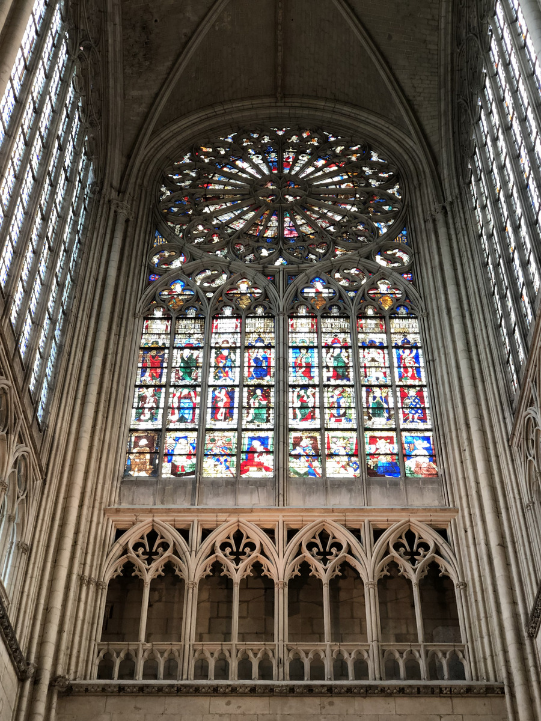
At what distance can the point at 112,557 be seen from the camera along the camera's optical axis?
14.4 m

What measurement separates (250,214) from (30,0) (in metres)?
8.85

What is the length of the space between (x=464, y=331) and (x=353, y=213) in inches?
188

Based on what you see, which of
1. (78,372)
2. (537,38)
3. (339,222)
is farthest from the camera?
(339,222)

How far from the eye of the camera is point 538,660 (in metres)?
12.5

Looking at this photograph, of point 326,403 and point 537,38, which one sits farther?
point 326,403

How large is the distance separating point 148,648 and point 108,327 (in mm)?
5842

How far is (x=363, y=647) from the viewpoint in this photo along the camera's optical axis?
13547 mm

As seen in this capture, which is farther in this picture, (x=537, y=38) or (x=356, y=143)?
(x=356, y=143)

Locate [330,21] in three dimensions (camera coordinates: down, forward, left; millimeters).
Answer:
(-7142, 21219, -1271)

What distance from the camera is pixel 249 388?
55.6ft

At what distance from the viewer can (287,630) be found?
1384 cm

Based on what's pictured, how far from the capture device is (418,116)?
20.9 metres

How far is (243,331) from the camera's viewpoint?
17875mm

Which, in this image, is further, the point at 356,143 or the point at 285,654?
the point at 356,143

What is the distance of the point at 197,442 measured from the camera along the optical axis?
16203mm

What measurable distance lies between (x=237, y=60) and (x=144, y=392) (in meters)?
8.66

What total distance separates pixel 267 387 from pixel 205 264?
355cm

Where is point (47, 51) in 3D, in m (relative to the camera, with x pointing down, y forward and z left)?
(-4.55, 14.88, 3.29)

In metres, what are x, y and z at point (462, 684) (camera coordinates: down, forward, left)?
(4.12, 12.82, -2.44)

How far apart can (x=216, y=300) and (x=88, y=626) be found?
694cm

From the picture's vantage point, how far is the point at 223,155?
22.0m

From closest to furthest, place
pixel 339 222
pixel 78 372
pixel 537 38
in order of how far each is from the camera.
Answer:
pixel 537 38
pixel 78 372
pixel 339 222
